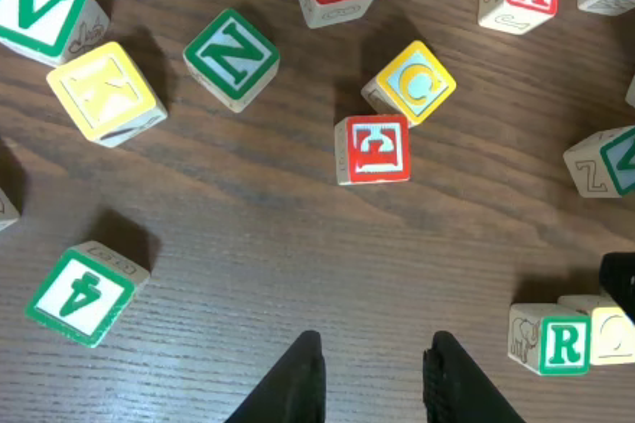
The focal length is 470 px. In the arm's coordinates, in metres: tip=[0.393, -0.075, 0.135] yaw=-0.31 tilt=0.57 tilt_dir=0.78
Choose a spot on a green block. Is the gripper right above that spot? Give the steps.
Green block: pixel (94, 283)
Going straight down, the gripper lands at: (288, 271)
Error right in the picture ≈ -0.079 m
Error up in the picture ≈ 0.000 m
Picture right, in the arm's axes = (cos(yaw), sin(yaw)) = (cos(-0.31), sin(-0.31)) = (0.952, -0.305)
Picture up, in the arm's axes = (-sin(yaw), cos(yaw)) = (0.305, 0.952)
Move = error right × picture right + error up × picture up = -0.079 × (0.952, -0.305) + 0.000 × (0.305, 0.952) = (-0.075, 0.024) m
New position = tip + move = (0.393, -0.075) + (-0.075, 0.024) = (0.318, -0.051) m
Length of the move = √((-0.075)² + 0.024²) = 0.079 m
Lined up (within 0.02 m)? 0.079 ≥ 0.02, so no
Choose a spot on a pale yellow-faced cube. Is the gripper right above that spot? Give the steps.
Pale yellow-faced cube: pixel (110, 100)
Going straight down, the gripper lands at: (288, 271)
Error right in the picture ≈ -0.075 m
Error up in the picture ≈ 0.073 m
Picture right, in the arm's axes = (cos(yaw), sin(yaw)) = (cos(-0.31), sin(-0.31)) = (0.952, -0.305)
Picture up, in the arm's axes = (-sin(yaw), cos(yaw)) = (0.305, 0.952)
Move = error right × picture right + error up × picture up = -0.075 × (0.952, -0.305) + 0.073 × (0.305, 0.952) = (-0.049, 0.092) m
New position = tip + move = (0.393, -0.075) + (-0.049, 0.092) = (0.344, 0.017) m
Length of the move = √((-0.049)² + 0.092²) = 0.104 m
Lined up (within 0.02 m)? 0.104 ≥ 0.02, so no
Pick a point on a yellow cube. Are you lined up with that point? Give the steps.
Yellow cube: pixel (412, 88)
Going straight down, the gripper lands at: (288, 271)
Error right in the picture ≈ 0.051 m
Error up in the picture ≈ 0.086 m
Picture right, in the arm's axes = (cos(yaw), sin(yaw)) = (cos(-0.31), sin(-0.31)) = (0.952, -0.305)
Picture up, in the arm's axes = (-sin(yaw), cos(yaw)) = (0.305, 0.952)
Move = error right × picture right + error up × picture up = 0.051 × (0.952, -0.305) + 0.086 × (0.305, 0.952) = (0.075, 0.066) m
New position = tip + move = (0.393, -0.075) + (0.075, 0.066) = (0.468, -0.009) m
Length of the move = √(0.075² + 0.066²) = 0.100 m
Lined up (within 0.02 m)? 0.100 ≥ 0.02, so no
